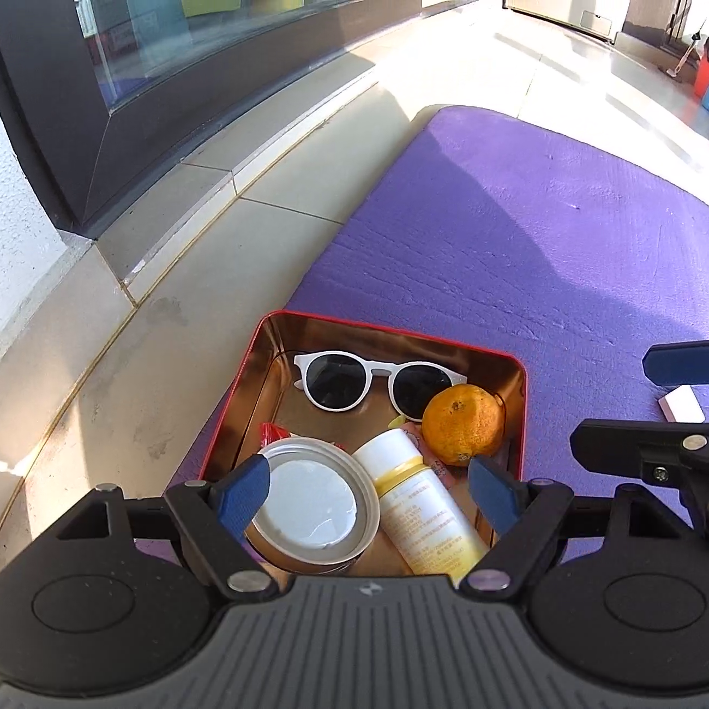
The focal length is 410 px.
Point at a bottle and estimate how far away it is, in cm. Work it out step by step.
Pixel: (421, 518)
Opposite edges: (385, 531), (446, 489)
Size in pixels = √((446 − 385)² + (531 − 489)²) = 74 px
Real size ≈ 4.2 cm
Distance = focal length × real size / size in pixels = 410 × 4.2 / 74 = 23.3 cm
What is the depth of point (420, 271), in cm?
37.2
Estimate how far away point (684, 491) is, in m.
0.08
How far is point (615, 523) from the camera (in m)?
0.07
